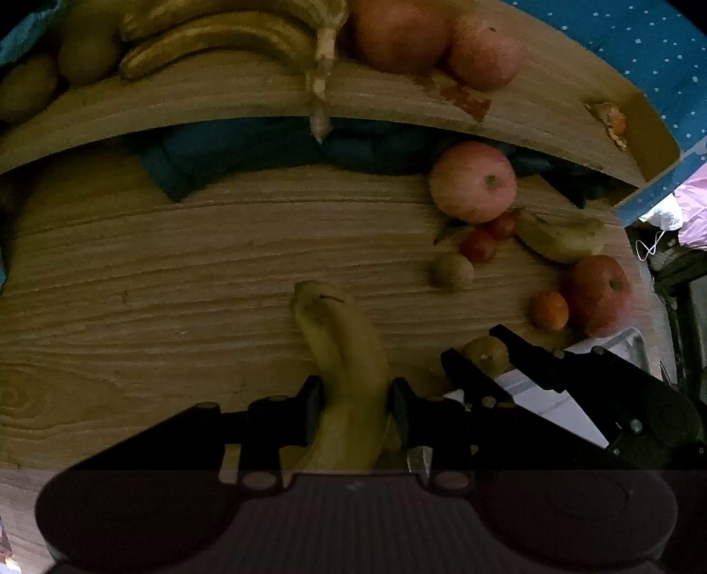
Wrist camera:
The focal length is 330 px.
Determine the additional camera distance of pixel <565, 209> over pixel <326, 113>.
Just about 13.0 centimetres.
Compute the depth of the banana near <343, 353> in camera coordinates.
14.9 centimetres.
Find the distance between pixel <492, 66> and the camera.
Maybe 17.3 centimetres.
